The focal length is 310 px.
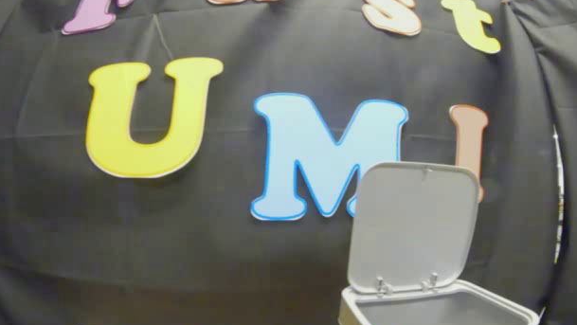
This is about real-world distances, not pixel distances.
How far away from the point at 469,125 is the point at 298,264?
0.630m

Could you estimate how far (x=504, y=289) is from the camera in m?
0.684

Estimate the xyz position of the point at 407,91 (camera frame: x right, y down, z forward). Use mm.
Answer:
(312, -222, 743)

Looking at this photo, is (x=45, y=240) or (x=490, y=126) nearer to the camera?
(x=45, y=240)

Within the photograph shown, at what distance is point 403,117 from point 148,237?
0.706 m

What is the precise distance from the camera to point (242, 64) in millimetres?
730

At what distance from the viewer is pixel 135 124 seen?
67.5cm

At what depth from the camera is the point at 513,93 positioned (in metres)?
0.732

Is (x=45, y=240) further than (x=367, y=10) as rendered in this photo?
No

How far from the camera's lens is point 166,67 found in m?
0.701

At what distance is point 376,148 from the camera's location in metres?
0.704

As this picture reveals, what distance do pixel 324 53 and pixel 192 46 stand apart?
0.339 m

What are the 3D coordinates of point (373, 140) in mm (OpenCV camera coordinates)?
(203, -63, 706)

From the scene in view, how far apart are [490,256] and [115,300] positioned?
1.054 metres

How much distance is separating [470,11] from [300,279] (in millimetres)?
1111

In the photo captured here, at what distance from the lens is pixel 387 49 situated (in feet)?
2.487

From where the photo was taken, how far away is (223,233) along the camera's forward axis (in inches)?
26.23

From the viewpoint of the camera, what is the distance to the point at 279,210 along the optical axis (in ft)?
2.204

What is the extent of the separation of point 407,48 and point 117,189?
2.850 ft

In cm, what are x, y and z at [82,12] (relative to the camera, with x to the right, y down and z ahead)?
(-62.3, -56.9, 67.6)
